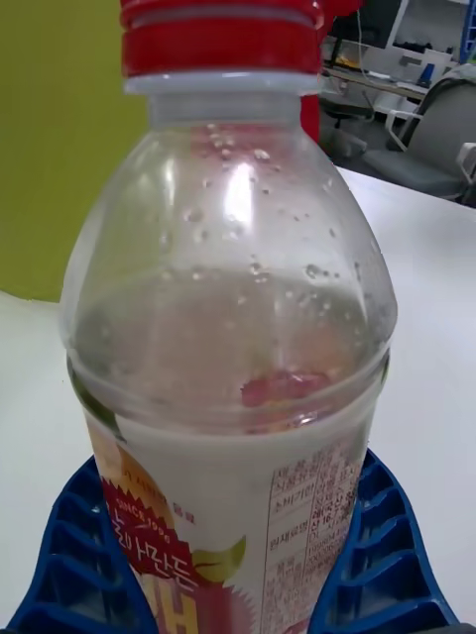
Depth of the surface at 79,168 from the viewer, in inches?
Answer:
Its depth is about 9.0 in.
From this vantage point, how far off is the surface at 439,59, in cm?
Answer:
The camera is 250.1 cm from the surface at 439,59.
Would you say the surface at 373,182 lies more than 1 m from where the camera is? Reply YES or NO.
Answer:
NO.
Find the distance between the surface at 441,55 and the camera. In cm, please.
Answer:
Around 249.6 cm.
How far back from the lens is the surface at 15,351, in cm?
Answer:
I'd estimate 25.3 cm.
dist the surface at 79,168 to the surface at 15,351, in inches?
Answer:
I'd say 4.9 in.
